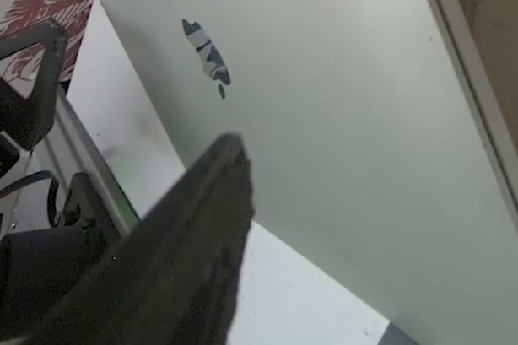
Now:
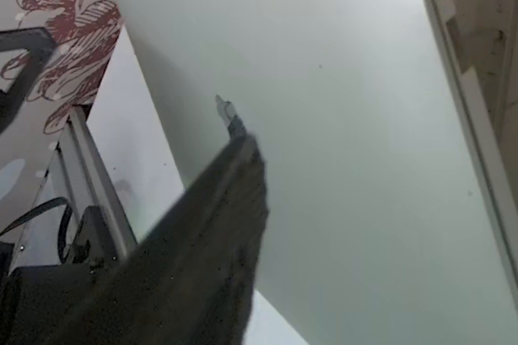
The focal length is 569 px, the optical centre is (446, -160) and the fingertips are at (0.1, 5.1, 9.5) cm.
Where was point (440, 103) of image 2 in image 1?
out of view
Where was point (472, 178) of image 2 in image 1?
[433, 26]
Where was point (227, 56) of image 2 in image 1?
out of view
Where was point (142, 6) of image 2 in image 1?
out of view
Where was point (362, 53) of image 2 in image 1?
out of view
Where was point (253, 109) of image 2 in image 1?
[220, 24]
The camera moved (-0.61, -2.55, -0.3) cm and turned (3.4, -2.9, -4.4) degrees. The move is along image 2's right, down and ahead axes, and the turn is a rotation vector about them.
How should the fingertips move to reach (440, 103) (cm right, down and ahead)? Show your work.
Match in image 1: out of view, so can't triangulate
Depth ≈ 13.1 cm
Right of the camera ≈ -0.1 cm
Down from the camera ≈ 5.7 cm
From the fingertips = (right, down, depth) − fingertips = (-0.1, 5.7, 13.1) − (0.1, 5.1, 9.5) = (-0.2, 0.6, 3.6) cm
Between the fingers? no
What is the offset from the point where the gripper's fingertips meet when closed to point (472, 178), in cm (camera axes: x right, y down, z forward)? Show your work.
Match in image 1: (433, 26)
Lens distortion: small, but non-square pixels can throw off triangulation
Depth ≈ 13.1 cm
Right of the camera ≈ 0.6 cm
Down from the camera ≈ 7.3 cm
From the fingertips = (right, down, depth) − fingertips = (0.6, 7.3, 13.1) − (0.1, 5.1, 9.5) = (0.5, 2.2, 3.6) cm
Between the fingers? no
